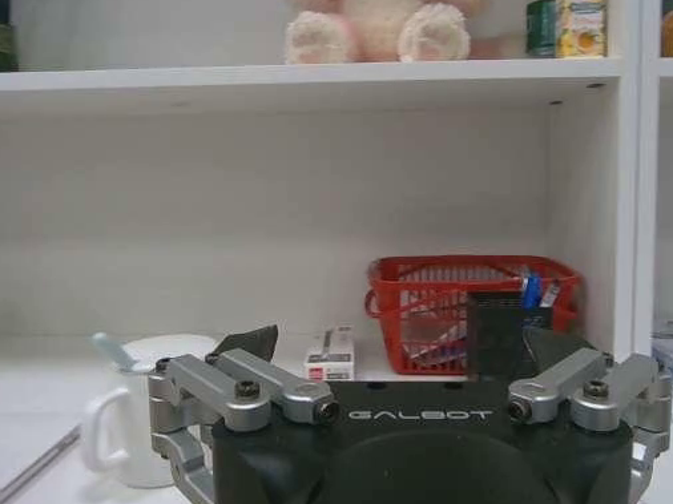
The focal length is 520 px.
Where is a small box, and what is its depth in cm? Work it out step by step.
Pixel: (327, 362)
Opposite edges: (307, 354), (354, 354)
Apparent span = 354 - 307 = 47 px
Real span ≈ 5.6 cm
Distance = focal length · real span / apparent span = 520 · 5.6 / 47 = 62.0 cm
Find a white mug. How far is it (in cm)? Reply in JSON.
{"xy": [133, 464], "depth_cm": 39.1}
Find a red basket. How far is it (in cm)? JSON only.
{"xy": [416, 298], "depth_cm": 58.7}
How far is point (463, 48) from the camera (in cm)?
52.6
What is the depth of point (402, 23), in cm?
58.7
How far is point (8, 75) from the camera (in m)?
0.52
